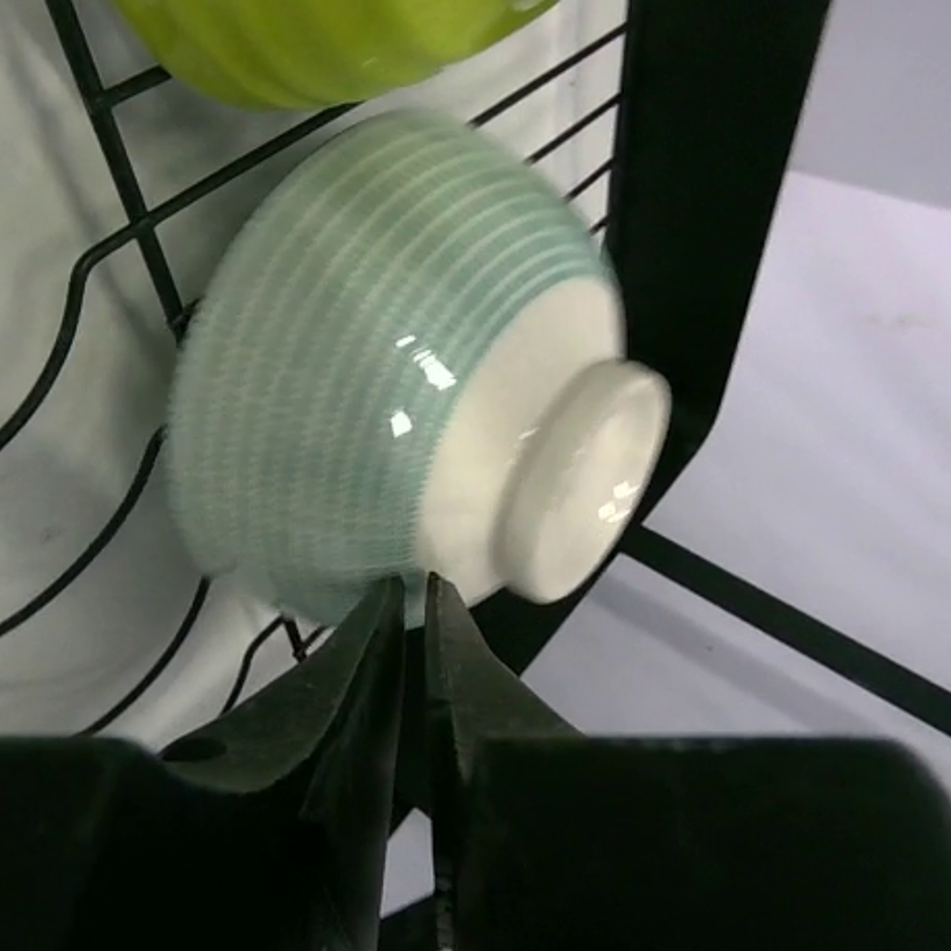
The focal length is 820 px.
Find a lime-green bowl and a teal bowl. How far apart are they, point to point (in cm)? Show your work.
Lime-green bowl: at (301, 42), depth ≈ 9.8 cm
Teal bowl: at (384, 373), depth ≈ 12.7 cm
Offset in the image plane ≈ 3.7 cm
Depth offset = 12.7 - 9.8 = 2.9 cm
Distance = √(offset in the image plane² + depth offset²) = √(3.7² + 2.9²) = 4.7 cm
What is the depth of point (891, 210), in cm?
33.8
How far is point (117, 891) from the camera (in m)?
0.039
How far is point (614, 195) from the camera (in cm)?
24.1
